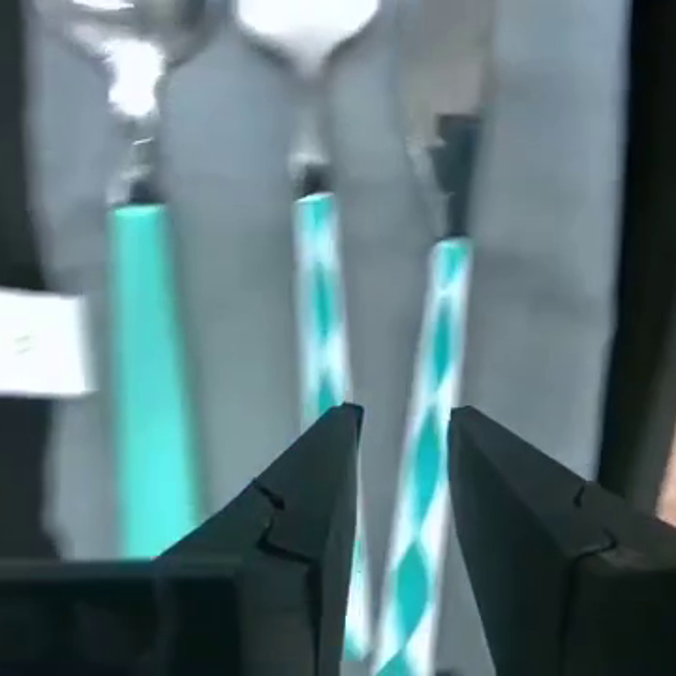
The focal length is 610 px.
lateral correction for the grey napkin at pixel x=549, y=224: right
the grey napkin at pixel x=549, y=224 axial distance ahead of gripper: 0.04 meters
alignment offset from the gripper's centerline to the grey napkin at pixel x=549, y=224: right: 0.03 meters / up: 0.03 meters
